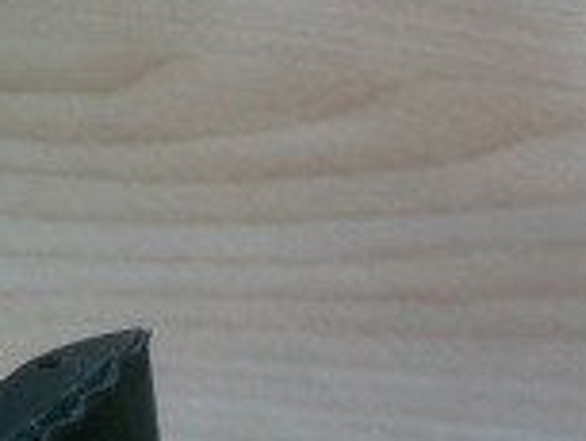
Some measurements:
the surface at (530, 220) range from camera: 5.8 inches
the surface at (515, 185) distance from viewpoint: 6.0 inches
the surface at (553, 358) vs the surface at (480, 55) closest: the surface at (553, 358)
